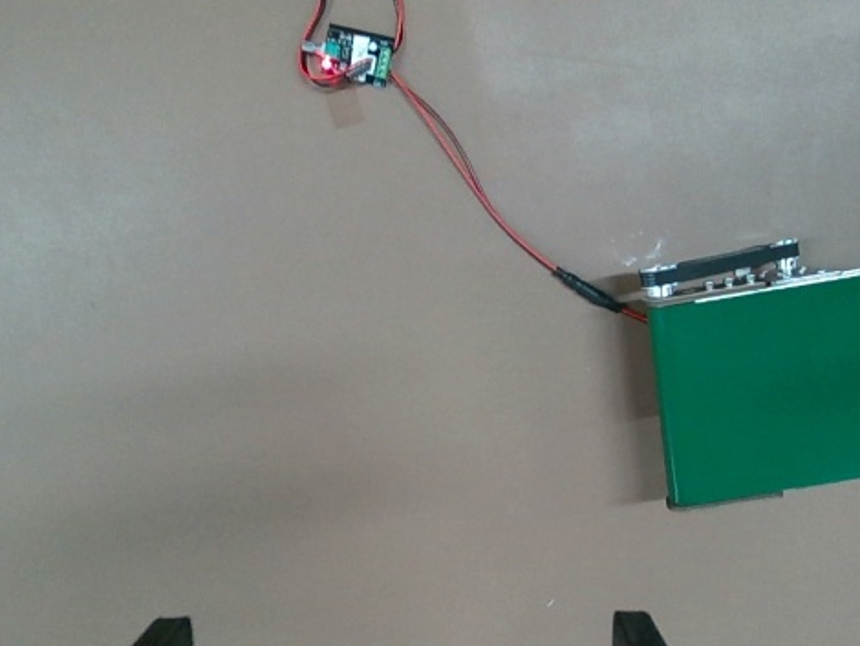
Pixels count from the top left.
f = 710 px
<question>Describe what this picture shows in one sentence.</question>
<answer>A box with a handle lies on a plain flat surface, with a wire running from it to a small circuit board near the top, and two dark gripper tips show at the bottom edge.</answer>
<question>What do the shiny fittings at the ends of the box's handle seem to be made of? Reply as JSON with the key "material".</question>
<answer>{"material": "metal"}</answer>
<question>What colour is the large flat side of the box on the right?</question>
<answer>Green</answer>
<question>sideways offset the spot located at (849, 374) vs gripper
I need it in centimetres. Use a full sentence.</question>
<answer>In the left-right direction, the spot located at (849, 374) is displaced from the claw by 28.8 centimetres to the right.</answer>
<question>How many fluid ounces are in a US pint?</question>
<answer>16 fluid ounces</answer>
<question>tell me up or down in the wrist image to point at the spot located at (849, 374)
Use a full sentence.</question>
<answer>In image space, the end effector points at the spot located at (849, 374) after moving up.</answer>
